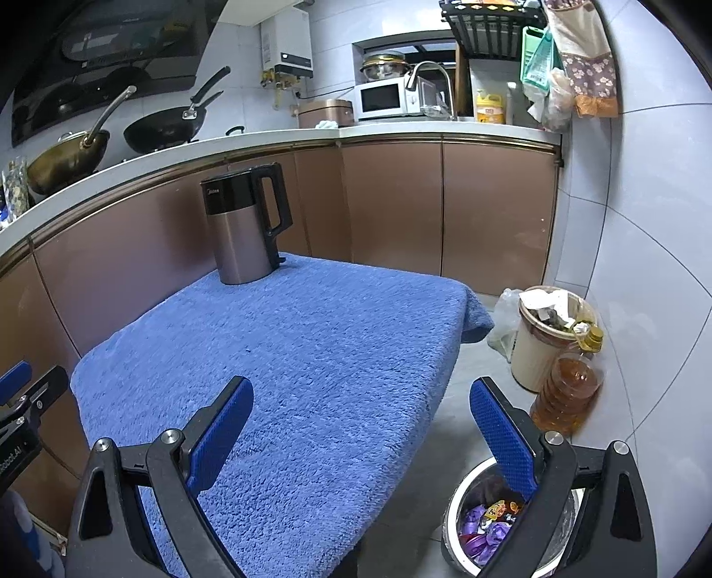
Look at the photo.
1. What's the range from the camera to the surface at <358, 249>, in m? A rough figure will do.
1.30 m
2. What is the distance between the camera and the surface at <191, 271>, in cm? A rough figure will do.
60 cm
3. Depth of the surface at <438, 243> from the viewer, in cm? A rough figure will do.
110 cm
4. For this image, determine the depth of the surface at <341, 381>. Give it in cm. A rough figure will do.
30 cm
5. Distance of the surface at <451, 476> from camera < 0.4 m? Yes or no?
No
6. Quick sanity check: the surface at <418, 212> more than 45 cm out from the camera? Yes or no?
Yes
